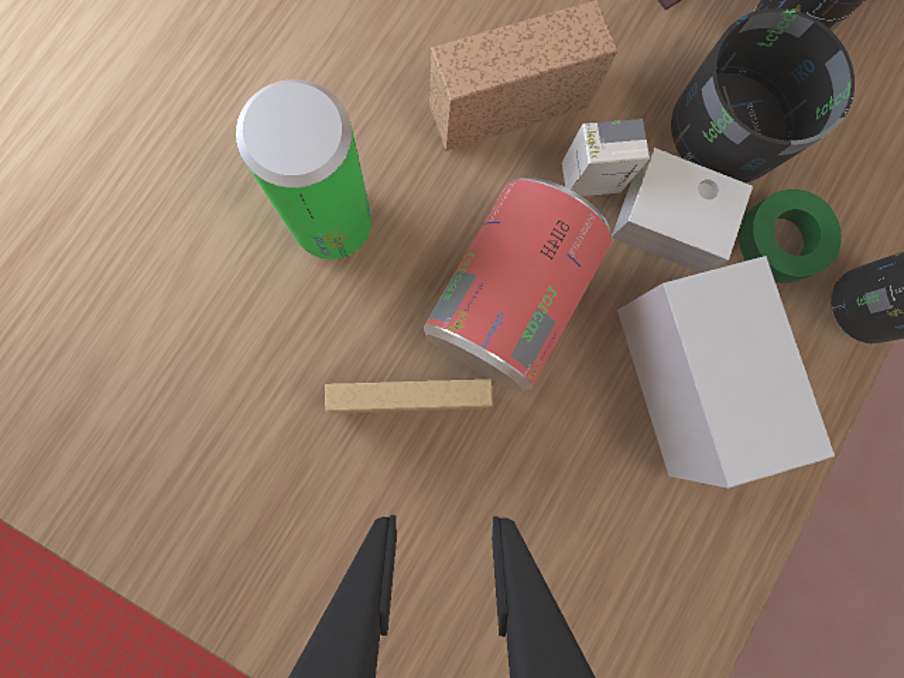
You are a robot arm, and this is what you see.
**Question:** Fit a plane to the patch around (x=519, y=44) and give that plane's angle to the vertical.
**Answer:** 90 deg

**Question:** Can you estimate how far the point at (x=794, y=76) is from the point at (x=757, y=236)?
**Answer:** 11.1cm

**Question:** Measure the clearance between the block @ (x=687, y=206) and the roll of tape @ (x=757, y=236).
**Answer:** 1.4cm

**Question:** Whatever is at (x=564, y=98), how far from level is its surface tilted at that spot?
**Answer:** 90 deg

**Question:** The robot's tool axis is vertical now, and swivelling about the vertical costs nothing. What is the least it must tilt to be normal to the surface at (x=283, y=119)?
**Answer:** 0 deg

